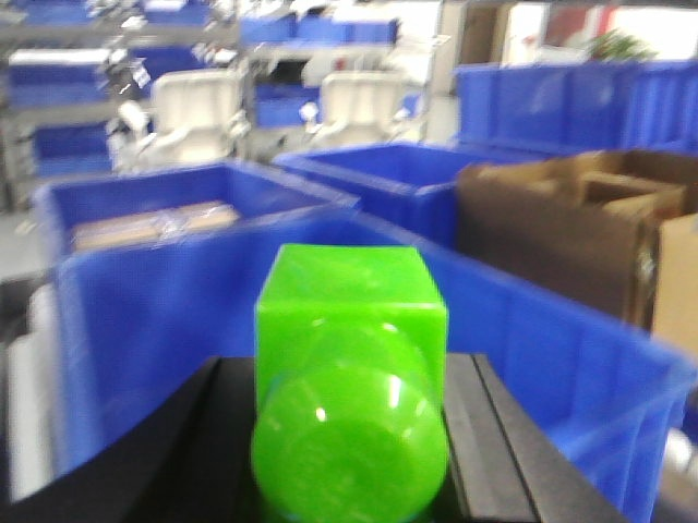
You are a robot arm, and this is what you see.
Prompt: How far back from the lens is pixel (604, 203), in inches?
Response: Around 30.7 inches.

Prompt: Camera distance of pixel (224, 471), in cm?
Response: Depth: 8.2 centimeters.

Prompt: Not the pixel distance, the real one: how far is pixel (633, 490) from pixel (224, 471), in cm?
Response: Somewhere around 35.8 centimeters.

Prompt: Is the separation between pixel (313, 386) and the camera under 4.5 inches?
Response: Yes.

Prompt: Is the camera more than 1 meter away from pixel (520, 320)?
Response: No.

